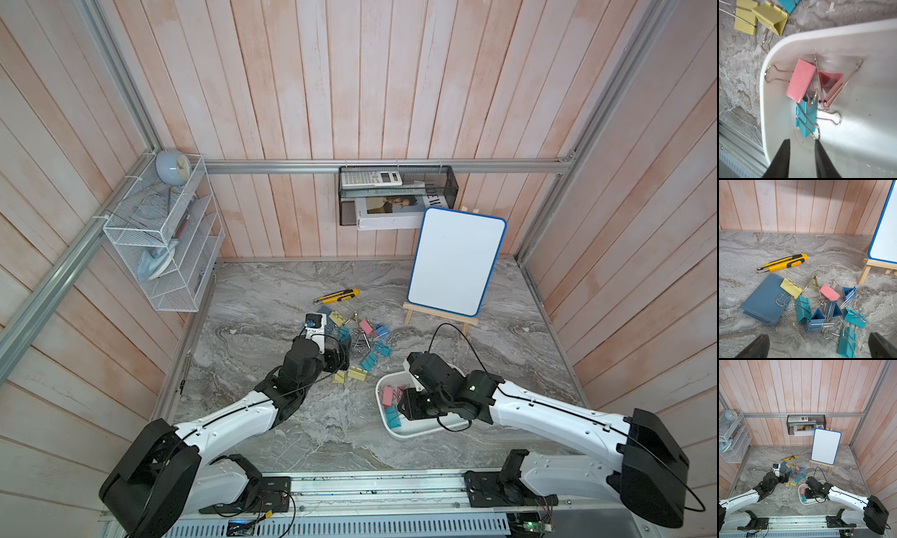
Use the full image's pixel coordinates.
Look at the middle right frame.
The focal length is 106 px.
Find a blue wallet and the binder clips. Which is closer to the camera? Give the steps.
Blue wallet: pixel (763, 301), depth ≈ 22.4 cm
Binder clips: pixel (816, 319), depth ≈ 19.7 cm
Compare the depths: 19.7 < 22.4
Closer: binder clips
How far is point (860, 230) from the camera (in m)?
0.612
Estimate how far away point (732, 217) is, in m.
0.384
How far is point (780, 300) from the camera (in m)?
0.238
